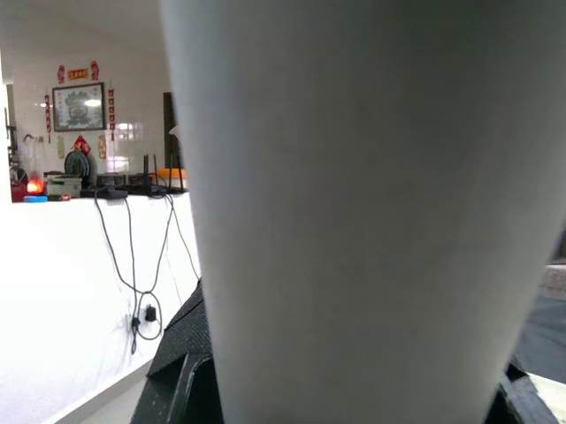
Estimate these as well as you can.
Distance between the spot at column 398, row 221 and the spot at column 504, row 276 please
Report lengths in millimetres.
Roughly 19 mm.

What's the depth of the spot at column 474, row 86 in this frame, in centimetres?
Roughly 4.7 cm.

